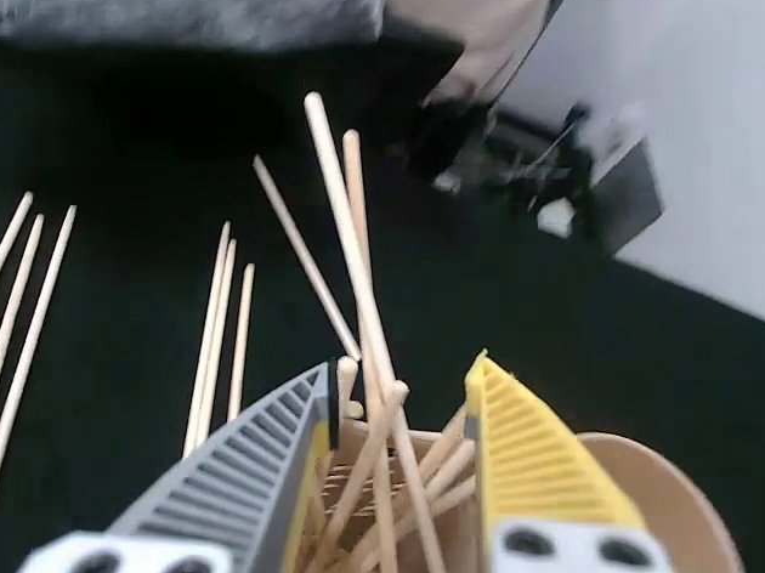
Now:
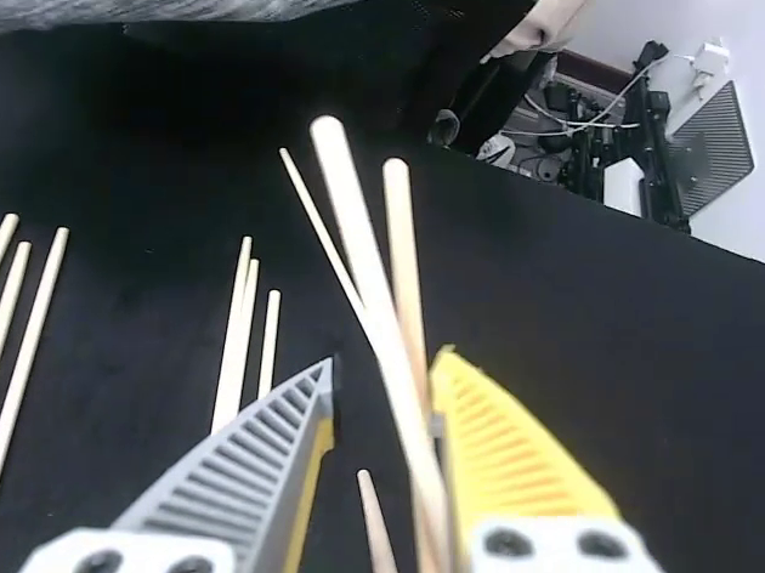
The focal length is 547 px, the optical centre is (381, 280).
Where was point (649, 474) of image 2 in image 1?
hidden
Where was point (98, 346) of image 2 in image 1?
[98, 303]
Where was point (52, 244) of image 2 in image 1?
[60, 219]
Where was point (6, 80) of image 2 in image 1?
[20, 83]
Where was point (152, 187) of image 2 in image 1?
[147, 179]
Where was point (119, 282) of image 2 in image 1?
[117, 253]
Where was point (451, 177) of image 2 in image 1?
[401, 188]
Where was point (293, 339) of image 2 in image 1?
[264, 306]
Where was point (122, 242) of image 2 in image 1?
[120, 221]
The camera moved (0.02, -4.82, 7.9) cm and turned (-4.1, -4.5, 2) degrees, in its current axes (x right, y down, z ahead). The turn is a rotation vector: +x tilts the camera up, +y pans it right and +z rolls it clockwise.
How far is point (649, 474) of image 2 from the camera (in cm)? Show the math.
Same point in image 1: hidden, so can't triangulate
Estimated depth: about 37.0 cm
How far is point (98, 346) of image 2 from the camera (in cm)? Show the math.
Same point in image 1: (98, 303)
Lens distortion: small
Corrected for the turn = (98, 303) rotated by (4.1, 4.5, -2) degrees = (151, 272)
Shift in y = 272 - 346 = -74 px
Pixels from centre = 272 - 280 = -8 px
Depth = (focal length * move down - pixels from centre * move ahead) / shift = (547 * (-4.82) - (-8) * 7.9) / (-74) = (-2636.54 - (-63.2)) / (-74) = -2573.34 / (-74) = 34.8 cm
